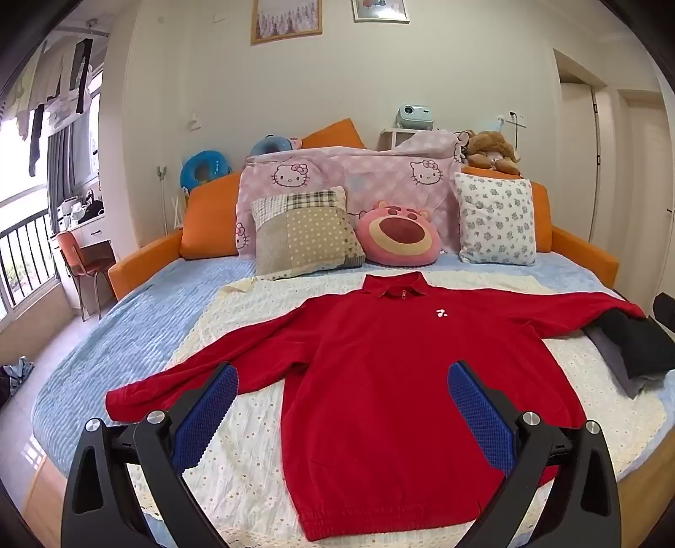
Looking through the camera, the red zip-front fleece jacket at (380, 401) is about 402 millimetres away.
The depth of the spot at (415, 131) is 1092 millimetres.
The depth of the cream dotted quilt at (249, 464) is 320 millimetres.
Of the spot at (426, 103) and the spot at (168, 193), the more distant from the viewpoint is the spot at (168, 193).
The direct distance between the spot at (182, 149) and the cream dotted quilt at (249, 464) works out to 1738 millimetres.
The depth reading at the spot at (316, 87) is 1119 millimetres.
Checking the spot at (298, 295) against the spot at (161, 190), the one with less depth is the spot at (298, 295).
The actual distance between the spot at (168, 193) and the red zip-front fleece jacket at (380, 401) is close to 1668 millimetres.
